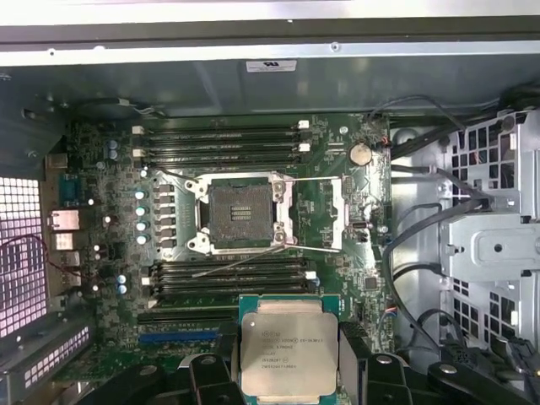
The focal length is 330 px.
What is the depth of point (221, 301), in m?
0.32
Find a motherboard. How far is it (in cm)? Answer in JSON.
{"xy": [184, 215], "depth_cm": 31.5}
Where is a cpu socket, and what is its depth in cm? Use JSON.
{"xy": [242, 208], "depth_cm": 31.3}
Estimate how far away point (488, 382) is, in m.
0.09
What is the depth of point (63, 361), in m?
0.26
